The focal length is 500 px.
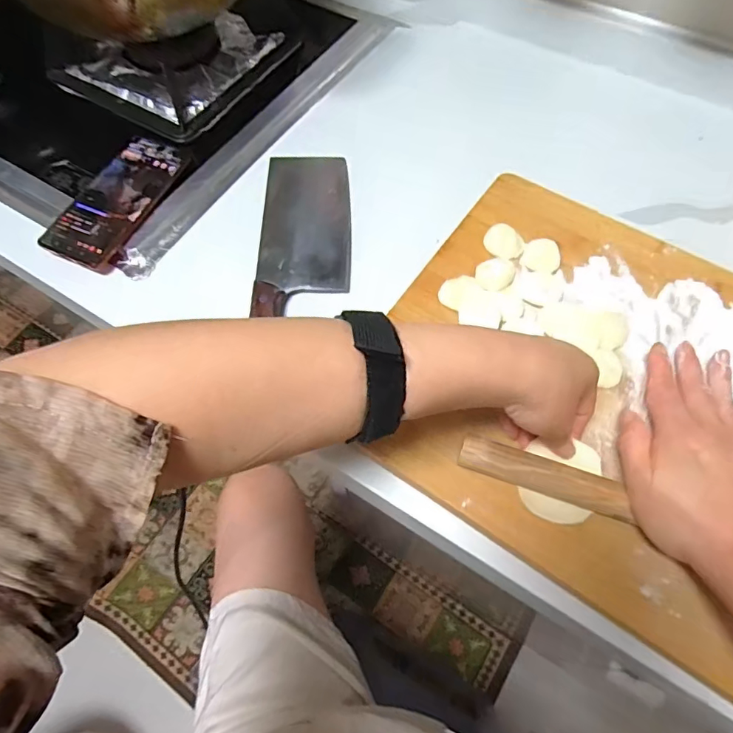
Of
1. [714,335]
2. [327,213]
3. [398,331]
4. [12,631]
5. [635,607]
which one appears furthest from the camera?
[327,213]

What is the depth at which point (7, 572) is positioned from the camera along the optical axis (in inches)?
6.10

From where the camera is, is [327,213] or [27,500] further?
[327,213]

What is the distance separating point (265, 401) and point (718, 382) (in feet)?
1.11

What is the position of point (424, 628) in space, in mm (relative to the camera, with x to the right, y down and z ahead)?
(121, 548, 1017)

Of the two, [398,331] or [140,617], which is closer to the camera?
[398,331]

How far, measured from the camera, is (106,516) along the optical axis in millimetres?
189

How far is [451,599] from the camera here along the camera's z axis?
1.05 meters

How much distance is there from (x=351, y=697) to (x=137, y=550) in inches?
27.85

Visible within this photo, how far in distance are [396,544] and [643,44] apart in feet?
3.18

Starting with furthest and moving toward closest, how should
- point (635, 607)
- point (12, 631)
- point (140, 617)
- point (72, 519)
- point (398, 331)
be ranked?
1. point (140, 617)
2. point (635, 607)
3. point (398, 331)
4. point (72, 519)
5. point (12, 631)

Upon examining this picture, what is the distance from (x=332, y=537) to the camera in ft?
3.63

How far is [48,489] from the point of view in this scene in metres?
0.17

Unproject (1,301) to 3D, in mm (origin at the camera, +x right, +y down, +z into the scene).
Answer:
(-1060, -186, 1449)

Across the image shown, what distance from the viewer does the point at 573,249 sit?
0.46m

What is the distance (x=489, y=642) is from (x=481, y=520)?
0.82 metres

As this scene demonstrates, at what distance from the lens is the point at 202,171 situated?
545 millimetres

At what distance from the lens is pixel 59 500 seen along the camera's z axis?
171 millimetres

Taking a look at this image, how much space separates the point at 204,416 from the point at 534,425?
191mm

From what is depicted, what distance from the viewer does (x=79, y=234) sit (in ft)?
1.62

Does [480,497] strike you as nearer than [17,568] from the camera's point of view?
No

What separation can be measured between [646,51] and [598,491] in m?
0.54

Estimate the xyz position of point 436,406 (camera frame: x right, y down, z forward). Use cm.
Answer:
(3.7, 2.2, 26.2)
